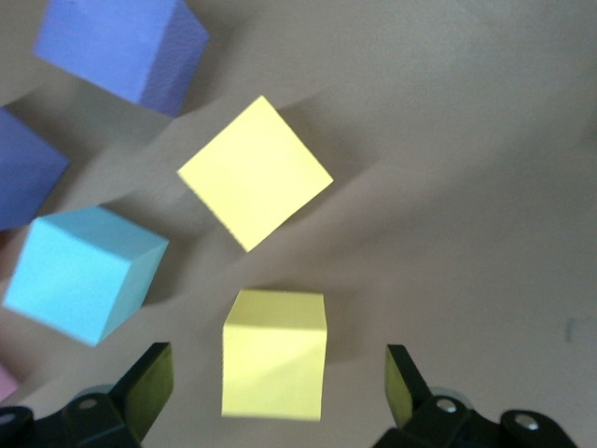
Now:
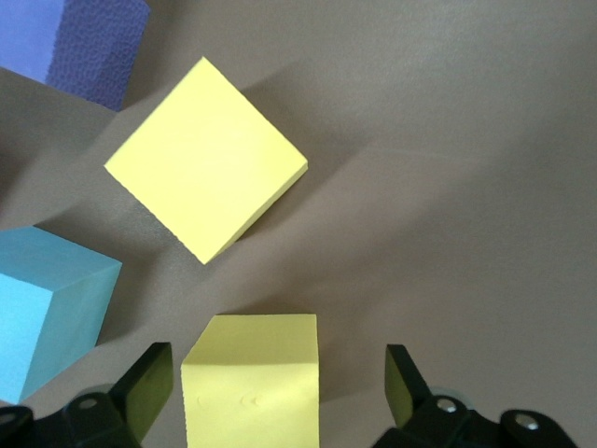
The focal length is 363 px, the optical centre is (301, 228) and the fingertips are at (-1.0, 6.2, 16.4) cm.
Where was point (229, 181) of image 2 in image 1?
[273, 192]
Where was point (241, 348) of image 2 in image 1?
[267, 316]
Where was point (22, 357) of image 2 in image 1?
[100, 310]
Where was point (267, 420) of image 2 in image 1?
[284, 374]
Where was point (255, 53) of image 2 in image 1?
[291, 80]
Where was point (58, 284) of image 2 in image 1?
[132, 257]
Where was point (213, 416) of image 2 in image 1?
[243, 366]
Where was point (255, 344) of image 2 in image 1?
[277, 314]
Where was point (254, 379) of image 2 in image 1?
[277, 340]
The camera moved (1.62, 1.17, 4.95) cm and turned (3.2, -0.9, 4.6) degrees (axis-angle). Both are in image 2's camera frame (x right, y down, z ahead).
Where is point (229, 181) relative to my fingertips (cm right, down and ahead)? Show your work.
Match in image 1: (273, 192)
Lens distortion: small
With the camera's turn undone = (273, 192) rotated by (-3.2, 0.9, -4.6) degrees = (277, 215)
Shift in x = 277 − 229 = 48 px
Pixels from centre = 277 − 301 = -24 px
Depth = (focal length × move right − pixels from centre × move ahead) ÷ shift = (363 × 1.62 − (-24) × 4.95) ÷ 48 = (588.06 − (-118.8)) ÷ 48 = 706.86 ÷ 48 = 14.7 cm
Right of the camera = (x − centre x) × depth ÷ focal length = (229 − 301) × 14.7 ÷ 363 = -2.9 cm
Down from the camera = (y − centre y) × depth ÷ focal length = (181 − 228) × 14.7 ÷ 363 = -1.9 cm
Offset = (right, down, depth) − fingertips = (-2.9, -1.9, 14.7) − (-1.0, 6.2, 16.4) = (-1.9, -8.1, -1.7) cm
Between the fingers? no
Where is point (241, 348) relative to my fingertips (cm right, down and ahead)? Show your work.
Match in image 1: (267, 316)
Lens distortion: small
With the camera's turn undone = (267, 316) rotated by (-3.2, 0.9, -4.6) degrees = (280, 340)
Shift in x = 280 − 241 = 39 px
Pixels from centre = 280 − 301 = -21 px
Depth = (focal length × move right − pixels from centre × move ahead) ÷ shift = (363 × 1.62 − (-21) × 4.95) ÷ 39 = (588.06 − (-103.95)) ÷ 39 = 692.01 ÷ 39 = 17.7 cm
Right of the camera = (x − centre x) × depth ÷ focal length = (241 − 301) × 17.7 ÷ 363 = -2.9 cm
Down from the camera = (y − centre y) × depth ÷ focal length = (348 − 228) × 17.7 ÷ 363 = 5.9 cm
Offset = (right, down, depth) − fingertips = (-2.9, 5.9, 17.7) − (-1.0, 6.2, 16.4) = (-1.9, -0.3, 1.3) cm
Between the fingers? maybe
